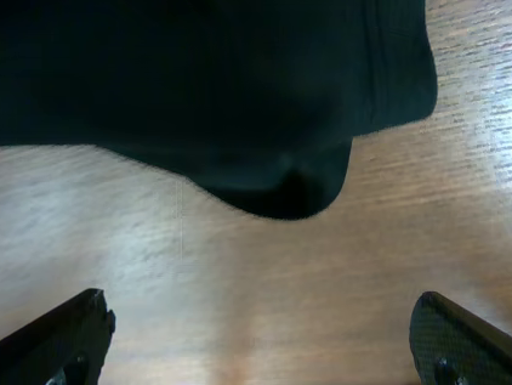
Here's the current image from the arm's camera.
wrist-cam vertical offset from the gripper axis to the black garment at pixel [212, 60] ... Up: 5.0 centimetres
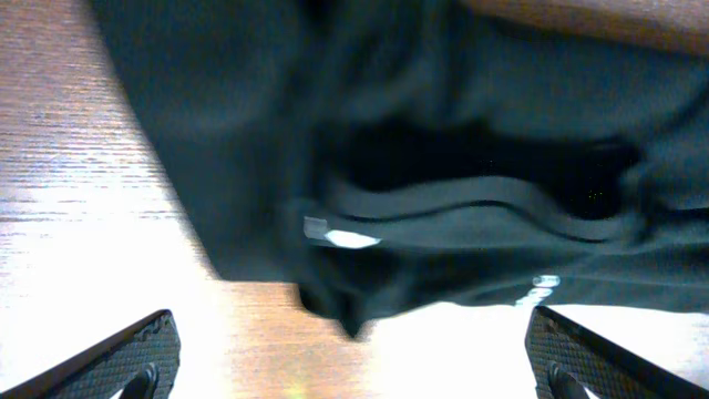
wrist-cam vertical offset from the gripper axis to the black garment at pixel [476, 139] ... Up: 2.2 centimetres
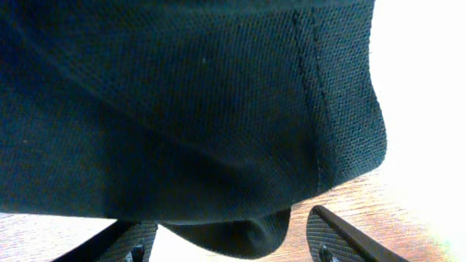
wrist-cam vertical offset from the gripper axis to the black garment at pixel [191, 115] ... Up: 4.6 centimetres
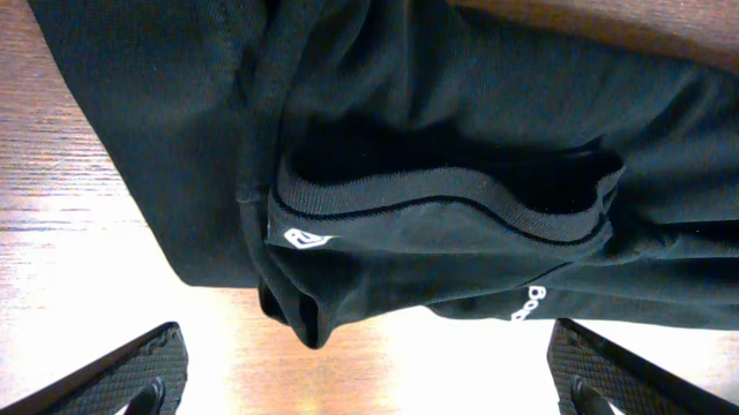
wrist-cam vertical offset from the gripper axis to the black garment at pixel [483, 157] ... Up: 1.9 centimetres
